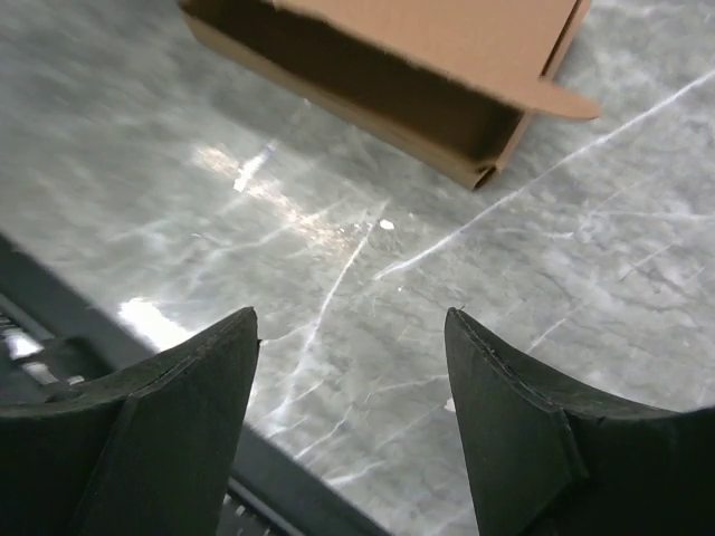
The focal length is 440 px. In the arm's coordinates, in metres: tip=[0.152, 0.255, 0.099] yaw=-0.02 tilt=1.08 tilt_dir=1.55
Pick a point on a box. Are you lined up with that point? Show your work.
Box: pixel (353, 49)
Going straight down, the gripper lands at: (356, 333)
Gap right in the picture ≈ -0.004 m
Gap up in the picture ≈ 0.176 m
Picture right, in the arm's axes = (cos(yaw), sin(yaw)) = (cos(-0.02), sin(-0.02)) = (1.000, -0.020)
Picture up, in the arm's axes = (-sin(yaw), cos(yaw)) = (0.020, 1.000)
Move = gap right × picture right + gap up × picture up = -0.004 × (1.000, -0.020) + 0.176 × (0.020, 1.000) = (0.000, 0.176) m
Goal = tip + move = (0.152, 0.255) + (0.000, 0.176) = (0.152, 0.431) m
Distance to move = √(0.000² + 0.176²) = 0.176 m
Lined up (within 0.02 m)? 0.176 ≥ 0.02, so no
